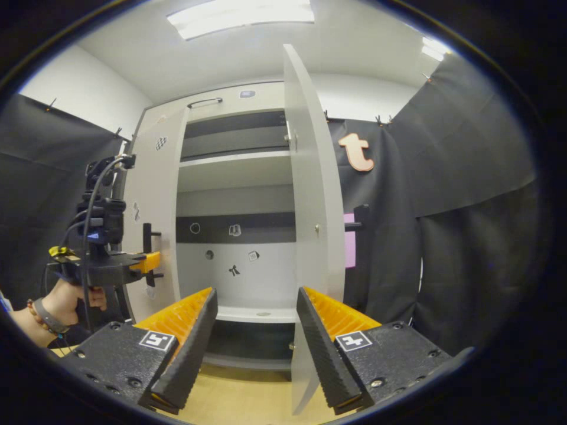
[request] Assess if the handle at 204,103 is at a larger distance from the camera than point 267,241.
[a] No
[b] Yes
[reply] a
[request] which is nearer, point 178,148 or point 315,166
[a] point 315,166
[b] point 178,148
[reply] a
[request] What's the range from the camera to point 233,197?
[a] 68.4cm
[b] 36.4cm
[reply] a
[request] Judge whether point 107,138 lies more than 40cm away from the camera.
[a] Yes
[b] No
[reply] a
